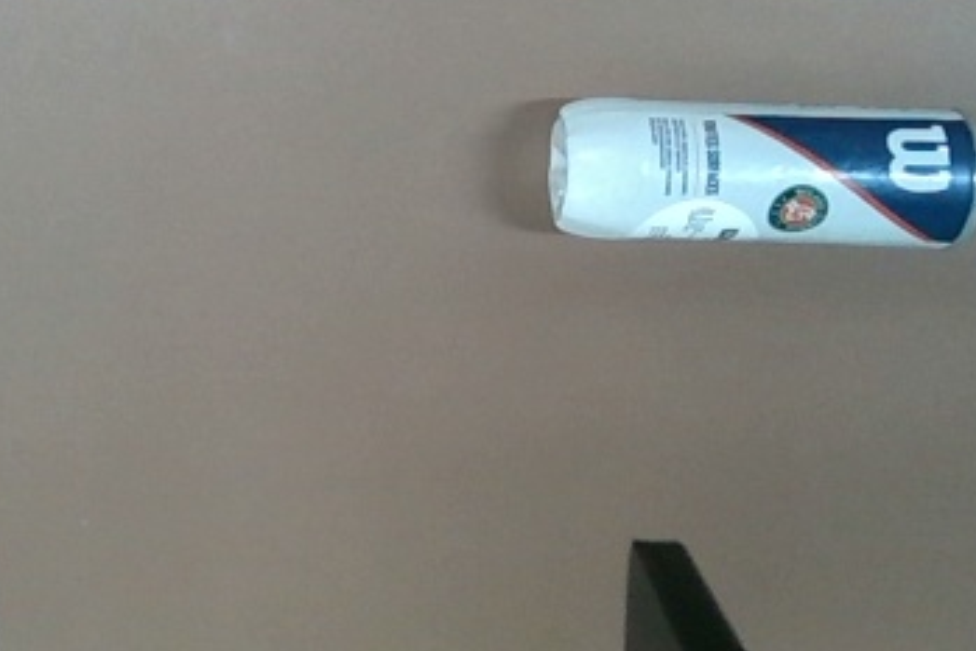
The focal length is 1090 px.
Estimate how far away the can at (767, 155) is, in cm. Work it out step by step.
Physical size: about 6.9 cm
Endpoints: (766, 237), (769, 103)
Size in pixels = sqrt((769 - 766)^2 + (237 - 103)^2) = 134 px
Depth = focal length * physical size / size in pixels = 1090 * 6.9 / 134 = 56.1 cm
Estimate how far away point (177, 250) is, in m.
0.627
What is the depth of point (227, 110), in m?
0.610
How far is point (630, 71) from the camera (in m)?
0.604
